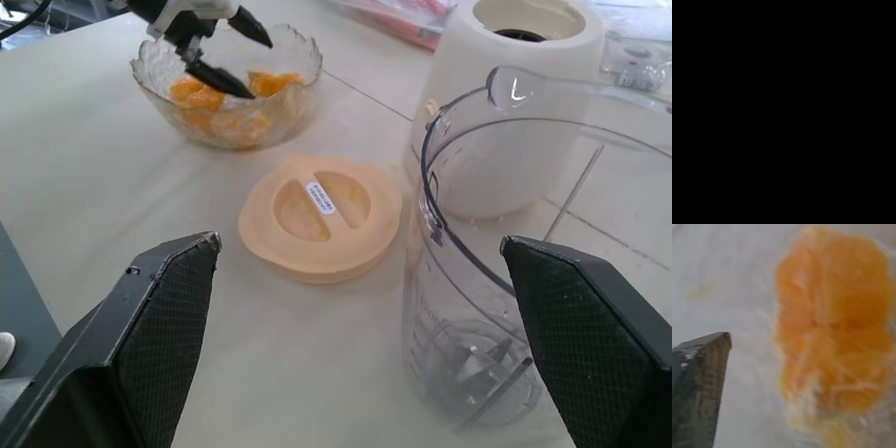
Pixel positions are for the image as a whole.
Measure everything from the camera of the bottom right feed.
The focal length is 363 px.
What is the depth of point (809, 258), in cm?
11.5
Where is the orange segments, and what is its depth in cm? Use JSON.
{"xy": [833, 324], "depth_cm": 11.0}
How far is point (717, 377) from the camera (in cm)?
8.9
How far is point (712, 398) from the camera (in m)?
0.084
